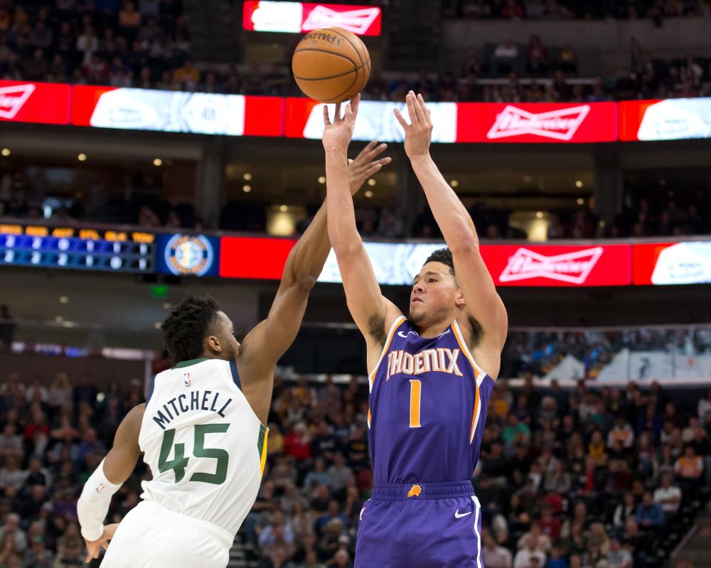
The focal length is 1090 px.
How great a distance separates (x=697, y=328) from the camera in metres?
21.5

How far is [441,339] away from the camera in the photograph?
4809mm

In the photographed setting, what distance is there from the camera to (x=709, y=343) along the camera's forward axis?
21359 mm

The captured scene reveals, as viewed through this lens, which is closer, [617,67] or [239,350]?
[239,350]

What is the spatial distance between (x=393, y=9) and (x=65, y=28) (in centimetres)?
912

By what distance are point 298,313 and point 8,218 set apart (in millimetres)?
21962

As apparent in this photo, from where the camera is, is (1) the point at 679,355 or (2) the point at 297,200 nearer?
(1) the point at 679,355

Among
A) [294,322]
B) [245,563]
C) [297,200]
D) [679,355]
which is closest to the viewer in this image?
[294,322]

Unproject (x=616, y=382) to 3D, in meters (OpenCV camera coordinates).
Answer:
(5.17, 1.94, 21.53)

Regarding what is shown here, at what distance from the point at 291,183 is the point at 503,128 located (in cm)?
776

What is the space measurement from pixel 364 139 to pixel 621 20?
30.0ft

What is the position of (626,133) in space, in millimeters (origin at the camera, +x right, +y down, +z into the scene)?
(6643, -3701, 26719)

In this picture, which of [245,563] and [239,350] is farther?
[245,563]

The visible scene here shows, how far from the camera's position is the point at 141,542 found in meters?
4.60

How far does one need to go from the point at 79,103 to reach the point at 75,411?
383 inches

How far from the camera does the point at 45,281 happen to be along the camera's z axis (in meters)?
28.1

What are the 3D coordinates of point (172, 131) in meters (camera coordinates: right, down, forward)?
(-4.52, -3.77, 26.84)

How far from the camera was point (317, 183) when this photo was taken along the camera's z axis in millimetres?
32469

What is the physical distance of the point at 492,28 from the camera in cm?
3112

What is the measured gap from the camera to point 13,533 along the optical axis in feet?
50.5

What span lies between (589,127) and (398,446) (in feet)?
77.1

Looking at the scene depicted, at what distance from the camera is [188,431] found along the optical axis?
15.9 ft

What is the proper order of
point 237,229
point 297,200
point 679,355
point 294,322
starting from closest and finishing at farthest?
1. point 294,322
2. point 679,355
3. point 237,229
4. point 297,200
